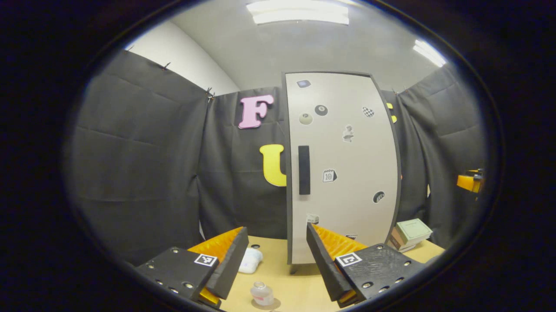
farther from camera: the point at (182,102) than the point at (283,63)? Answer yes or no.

No

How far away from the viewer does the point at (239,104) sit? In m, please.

1.13 m

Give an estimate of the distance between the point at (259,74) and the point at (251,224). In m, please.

2.78 m

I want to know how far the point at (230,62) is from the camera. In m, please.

1.80 m

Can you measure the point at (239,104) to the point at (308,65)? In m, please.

1.80 m

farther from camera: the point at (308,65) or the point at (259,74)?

The point at (259,74)

